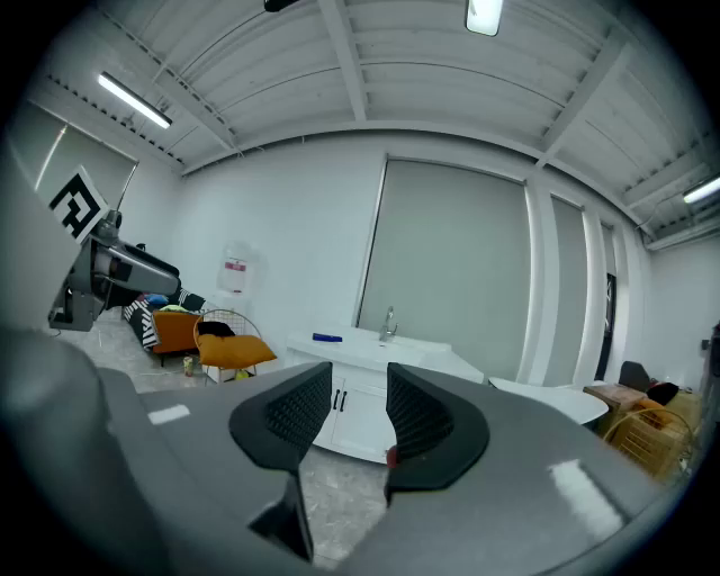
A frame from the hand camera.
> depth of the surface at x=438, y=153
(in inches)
51.4 in.
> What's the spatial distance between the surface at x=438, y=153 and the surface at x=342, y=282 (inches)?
59.3 in.
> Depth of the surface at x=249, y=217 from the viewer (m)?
1.555 m.
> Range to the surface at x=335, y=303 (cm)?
128.7 cm.
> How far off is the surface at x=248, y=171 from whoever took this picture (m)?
1.673 m.
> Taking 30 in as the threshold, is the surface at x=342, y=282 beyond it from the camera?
Yes.
